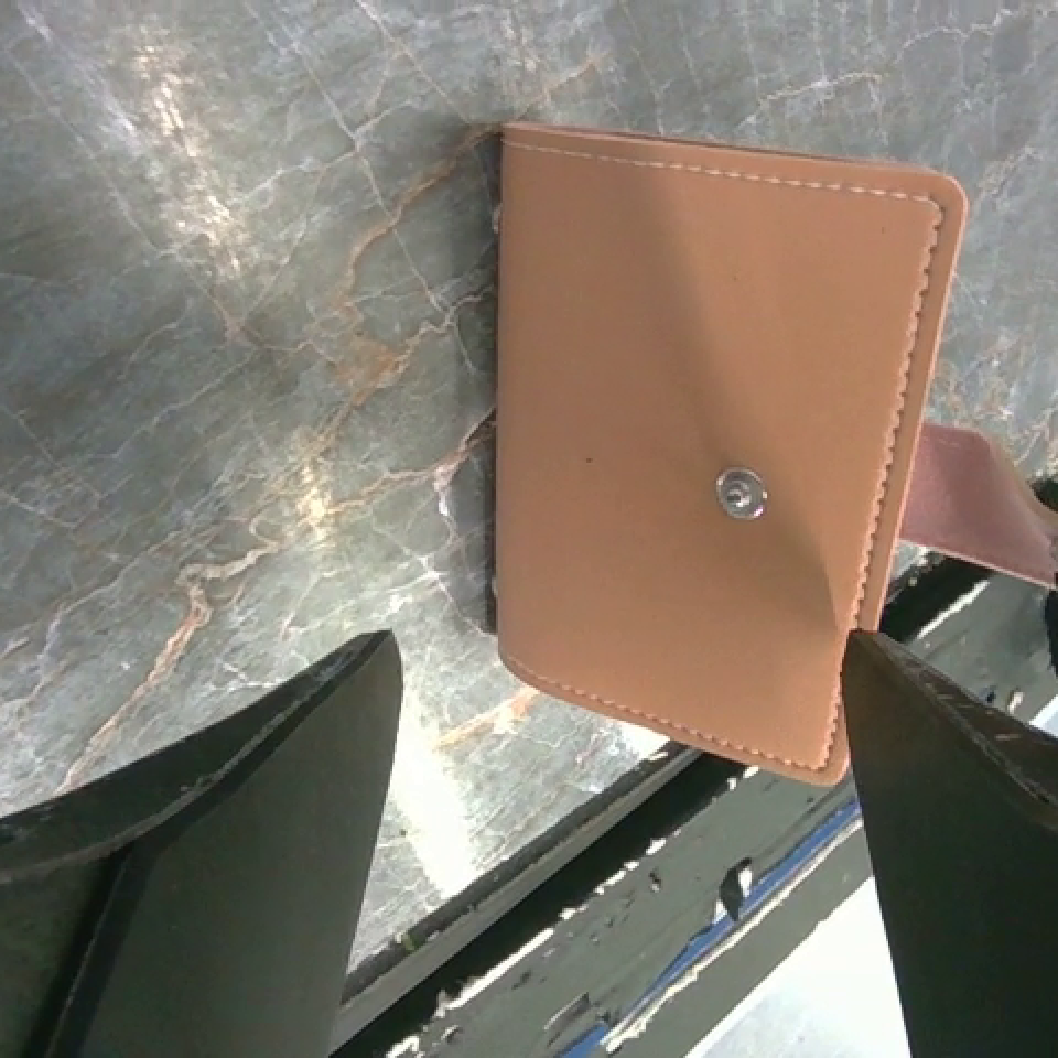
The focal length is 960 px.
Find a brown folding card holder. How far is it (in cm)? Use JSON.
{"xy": [730, 274], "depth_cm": 14.6}
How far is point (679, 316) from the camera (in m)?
0.15
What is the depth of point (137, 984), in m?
0.07
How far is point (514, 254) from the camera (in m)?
0.16
